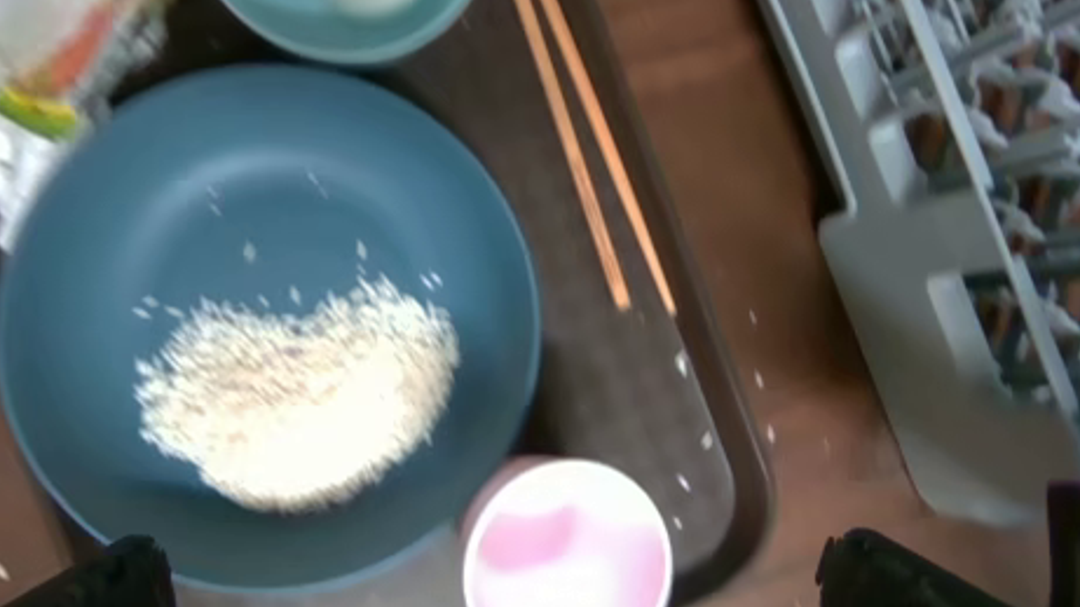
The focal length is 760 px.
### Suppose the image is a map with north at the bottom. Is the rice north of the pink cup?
no

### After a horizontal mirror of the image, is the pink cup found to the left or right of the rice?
left

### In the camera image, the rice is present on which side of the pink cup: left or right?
left

